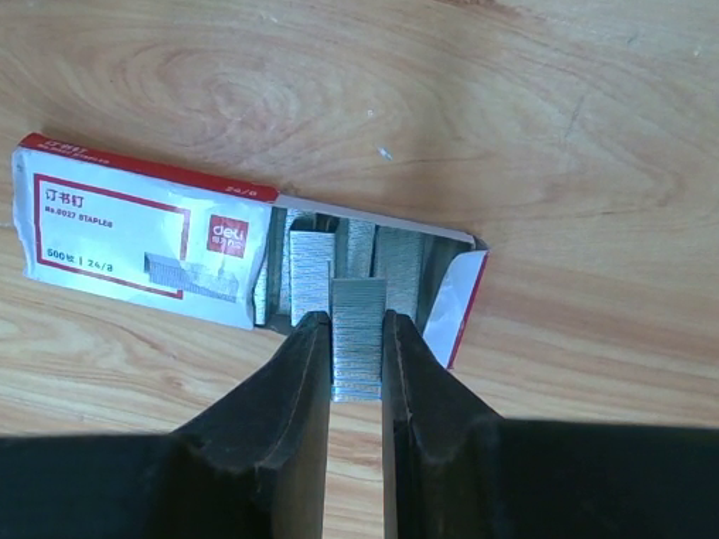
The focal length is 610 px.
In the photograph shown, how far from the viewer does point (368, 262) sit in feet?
0.526

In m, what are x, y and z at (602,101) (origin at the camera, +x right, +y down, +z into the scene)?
(0.058, -0.040, 0.143)

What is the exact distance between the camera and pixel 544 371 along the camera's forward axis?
0.581ft

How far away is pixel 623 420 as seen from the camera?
7.29 inches

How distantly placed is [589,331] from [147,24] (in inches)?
5.57

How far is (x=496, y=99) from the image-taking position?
146 millimetres

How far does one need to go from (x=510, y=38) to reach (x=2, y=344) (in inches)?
7.03

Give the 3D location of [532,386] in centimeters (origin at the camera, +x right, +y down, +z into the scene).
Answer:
(5.1, 3.5, 18.0)

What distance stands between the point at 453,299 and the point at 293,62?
0.072 meters

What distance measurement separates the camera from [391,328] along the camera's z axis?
132mm

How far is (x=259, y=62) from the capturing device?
0.486 feet

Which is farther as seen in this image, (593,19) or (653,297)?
(653,297)

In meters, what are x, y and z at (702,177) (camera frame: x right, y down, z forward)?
(0.084, -0.023, 0.149)

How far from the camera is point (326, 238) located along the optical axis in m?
0.157

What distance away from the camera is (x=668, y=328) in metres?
0.167

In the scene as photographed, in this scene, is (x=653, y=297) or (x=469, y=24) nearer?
(x=469, y=24)

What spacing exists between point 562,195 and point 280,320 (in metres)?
0.082

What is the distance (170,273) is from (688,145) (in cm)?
13.4

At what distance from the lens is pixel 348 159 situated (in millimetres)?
156

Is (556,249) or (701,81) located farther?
(556,249)

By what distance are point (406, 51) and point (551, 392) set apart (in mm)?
105
